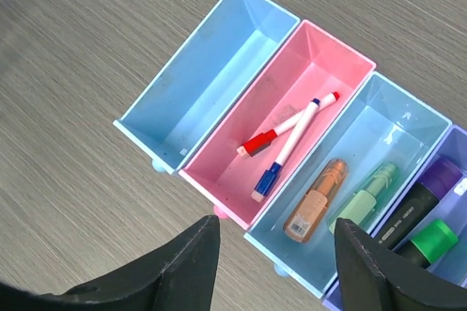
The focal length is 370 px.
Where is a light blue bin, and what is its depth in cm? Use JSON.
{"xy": [386, 125], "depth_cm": 35.3}
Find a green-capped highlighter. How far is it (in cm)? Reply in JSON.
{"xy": [357, 209], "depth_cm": 33.1}
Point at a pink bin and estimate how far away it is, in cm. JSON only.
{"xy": [315, 64], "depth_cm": 37.0}
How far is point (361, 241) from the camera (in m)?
0.112
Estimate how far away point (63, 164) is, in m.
0.395
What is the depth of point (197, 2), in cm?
40.5
